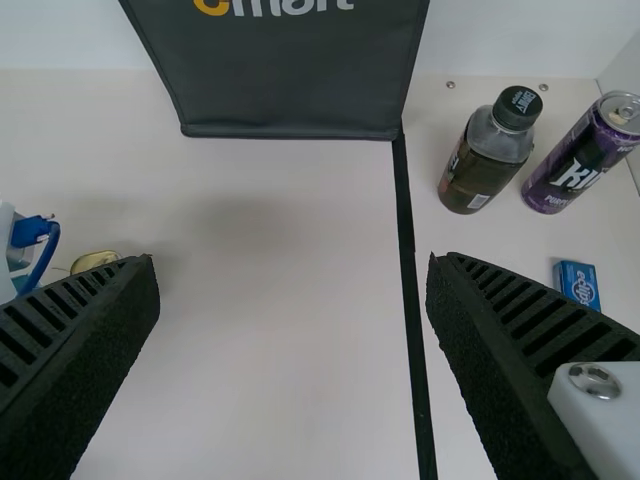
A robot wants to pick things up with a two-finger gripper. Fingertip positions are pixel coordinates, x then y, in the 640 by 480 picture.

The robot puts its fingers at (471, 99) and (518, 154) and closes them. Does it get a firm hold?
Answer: Yes

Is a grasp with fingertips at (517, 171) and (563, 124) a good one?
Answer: No

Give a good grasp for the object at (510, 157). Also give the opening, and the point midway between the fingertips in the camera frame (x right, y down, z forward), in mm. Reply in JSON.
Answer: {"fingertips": [[473, 98], [547, 141]], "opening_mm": 82, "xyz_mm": [185, -118, 382]}

